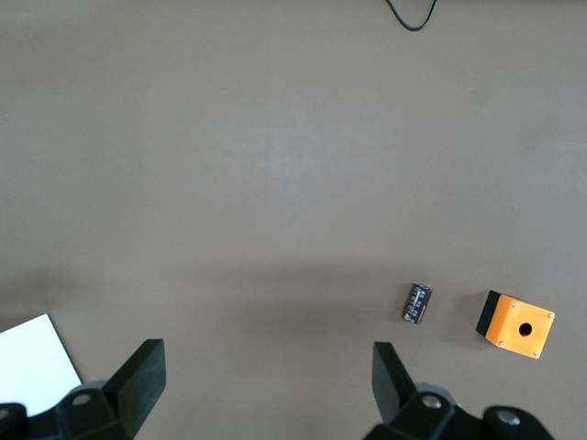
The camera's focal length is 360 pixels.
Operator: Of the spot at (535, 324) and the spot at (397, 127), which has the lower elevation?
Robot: The spot at (397, 127)
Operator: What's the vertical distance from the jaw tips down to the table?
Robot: 0.435 metres
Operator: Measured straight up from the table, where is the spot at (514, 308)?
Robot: 0.059 metres
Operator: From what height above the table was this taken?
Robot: 0.594 metres
